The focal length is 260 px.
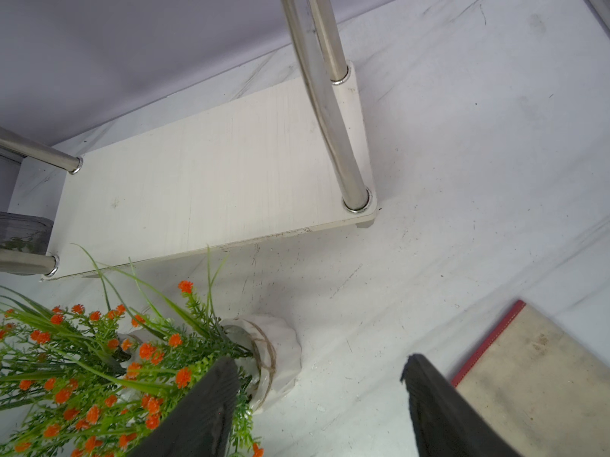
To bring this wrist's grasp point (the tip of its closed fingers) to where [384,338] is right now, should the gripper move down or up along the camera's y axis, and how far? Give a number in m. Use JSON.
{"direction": "down", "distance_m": 0.064}

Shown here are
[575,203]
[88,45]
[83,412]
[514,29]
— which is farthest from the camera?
[88,45]

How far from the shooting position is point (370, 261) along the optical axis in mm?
307

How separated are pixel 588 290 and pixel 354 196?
23.6cm

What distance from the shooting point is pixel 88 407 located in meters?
0.21

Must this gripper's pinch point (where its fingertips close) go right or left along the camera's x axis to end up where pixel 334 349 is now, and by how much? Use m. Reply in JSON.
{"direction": "right", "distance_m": 0.029}

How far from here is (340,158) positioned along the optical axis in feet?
0.64

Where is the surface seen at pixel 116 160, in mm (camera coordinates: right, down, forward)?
(-301, -102, 428)

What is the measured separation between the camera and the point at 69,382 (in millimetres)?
213

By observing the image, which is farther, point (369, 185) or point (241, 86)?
point (241, 86)

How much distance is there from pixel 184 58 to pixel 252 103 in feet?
0.87

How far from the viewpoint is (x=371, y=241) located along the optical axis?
31.3 cm

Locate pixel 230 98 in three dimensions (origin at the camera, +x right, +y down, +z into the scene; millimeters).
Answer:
(-136, -223, 477)

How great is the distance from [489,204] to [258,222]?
263 millimetres

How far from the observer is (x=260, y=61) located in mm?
478

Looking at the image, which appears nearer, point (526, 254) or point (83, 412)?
point (83, 412)

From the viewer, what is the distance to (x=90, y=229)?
40.1 centimetres

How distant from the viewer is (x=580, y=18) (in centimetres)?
29.5

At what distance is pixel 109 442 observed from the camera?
17.2cm

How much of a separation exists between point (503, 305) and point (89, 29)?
2.346ft

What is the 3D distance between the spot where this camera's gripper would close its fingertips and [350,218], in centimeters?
18.3

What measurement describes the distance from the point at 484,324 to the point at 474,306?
0.056 feet

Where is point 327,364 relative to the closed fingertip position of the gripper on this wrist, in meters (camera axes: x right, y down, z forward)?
(0.020, 0.095, 0.197)

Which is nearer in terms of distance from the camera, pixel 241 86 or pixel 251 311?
pixel 251 311

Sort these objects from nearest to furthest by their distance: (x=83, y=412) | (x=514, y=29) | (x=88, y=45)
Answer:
1. (x=83, y=412)
2. (x=514, y=29)
3. (x=88, y=45)

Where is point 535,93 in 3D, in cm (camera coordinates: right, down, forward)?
(27.8, -15.2, 29.1)

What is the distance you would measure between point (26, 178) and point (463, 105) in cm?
93.0
